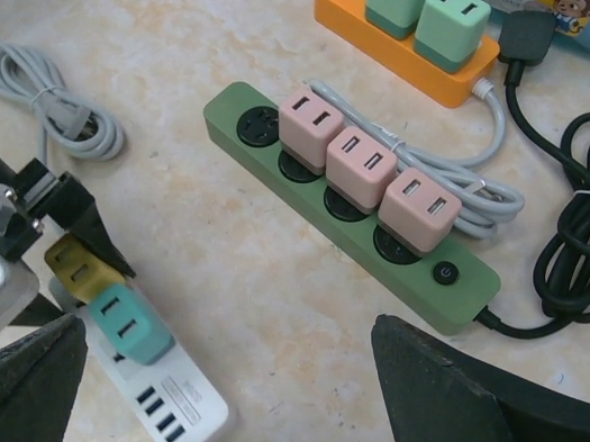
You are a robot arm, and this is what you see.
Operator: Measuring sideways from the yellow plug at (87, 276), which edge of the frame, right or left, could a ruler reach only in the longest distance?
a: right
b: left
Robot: a: right
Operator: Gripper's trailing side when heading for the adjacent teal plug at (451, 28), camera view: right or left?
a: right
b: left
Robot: b: left
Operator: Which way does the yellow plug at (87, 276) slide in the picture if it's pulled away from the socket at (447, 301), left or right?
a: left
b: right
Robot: a: left
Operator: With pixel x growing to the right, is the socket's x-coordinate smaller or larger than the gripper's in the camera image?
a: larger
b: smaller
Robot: a: larger
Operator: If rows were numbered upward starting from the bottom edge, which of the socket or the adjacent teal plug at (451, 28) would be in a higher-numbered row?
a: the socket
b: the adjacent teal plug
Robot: b: the adjacent teal plug
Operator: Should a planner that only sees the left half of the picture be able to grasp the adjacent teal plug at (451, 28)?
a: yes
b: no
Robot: b: no
